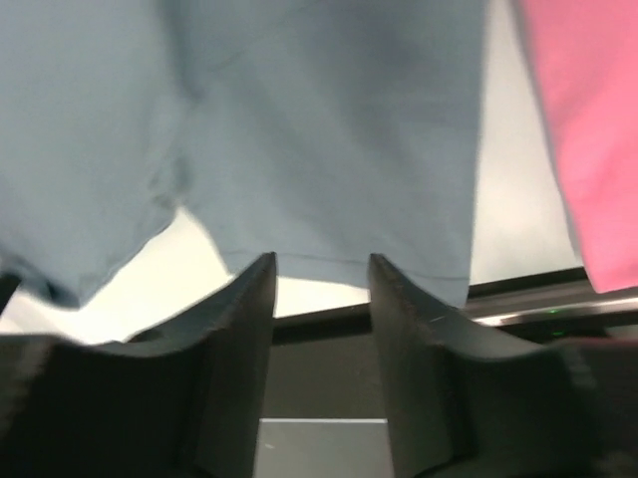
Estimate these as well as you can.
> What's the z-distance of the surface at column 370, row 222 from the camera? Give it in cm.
It's 27.1 centimeters away.
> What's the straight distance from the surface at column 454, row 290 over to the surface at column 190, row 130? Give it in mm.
Roughly 226 millimeters.
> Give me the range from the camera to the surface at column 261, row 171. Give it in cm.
The depth is 27.5 centimeters.
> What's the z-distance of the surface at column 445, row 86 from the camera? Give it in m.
Depth: 0.207 meters.
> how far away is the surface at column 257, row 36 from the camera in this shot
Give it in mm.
It's roughly 220 millimeters from the lens.
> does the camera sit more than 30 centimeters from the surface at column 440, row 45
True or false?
False
